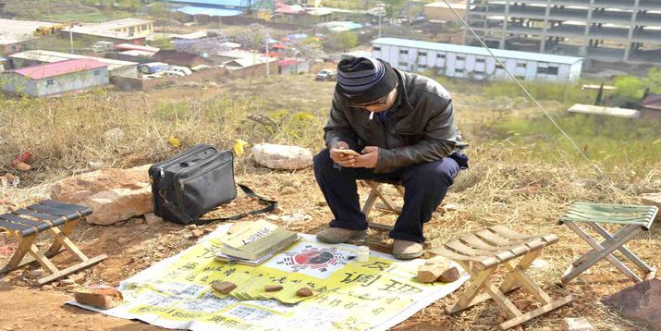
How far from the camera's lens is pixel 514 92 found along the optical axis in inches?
1005

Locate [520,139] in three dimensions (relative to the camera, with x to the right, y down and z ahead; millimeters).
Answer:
(1920, -266, 6468)

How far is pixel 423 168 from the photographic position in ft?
10.4

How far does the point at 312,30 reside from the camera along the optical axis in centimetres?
3911

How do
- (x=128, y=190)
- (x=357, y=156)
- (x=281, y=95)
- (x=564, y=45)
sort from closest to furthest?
(x=357, y=156) → (x=128, y=190) → (x=281, y=95) → (x=564, y=45)

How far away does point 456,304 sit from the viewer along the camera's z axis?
2698mm

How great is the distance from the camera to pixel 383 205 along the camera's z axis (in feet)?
13.2

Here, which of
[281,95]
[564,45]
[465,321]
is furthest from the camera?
[564,45]

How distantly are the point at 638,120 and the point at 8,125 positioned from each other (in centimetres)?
2026

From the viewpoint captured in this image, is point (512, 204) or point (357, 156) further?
point (512, 204)

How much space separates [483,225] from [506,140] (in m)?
1.77

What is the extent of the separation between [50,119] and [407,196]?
3.89 m

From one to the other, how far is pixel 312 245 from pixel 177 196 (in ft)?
3.15

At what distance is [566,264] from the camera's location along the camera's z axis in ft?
10.6

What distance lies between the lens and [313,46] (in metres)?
32.1

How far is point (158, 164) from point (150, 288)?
1.08 meters

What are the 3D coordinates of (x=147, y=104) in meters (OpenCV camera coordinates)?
(-1.96, -0.65, 6.85)

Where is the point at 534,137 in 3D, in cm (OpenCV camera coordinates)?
(238, -33, 746)

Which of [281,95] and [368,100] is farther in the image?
[281,95]

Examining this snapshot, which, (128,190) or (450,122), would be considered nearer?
(450,122)

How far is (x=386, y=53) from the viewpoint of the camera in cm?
3024

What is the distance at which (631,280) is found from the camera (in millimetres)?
3016

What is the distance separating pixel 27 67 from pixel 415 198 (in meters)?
10.5
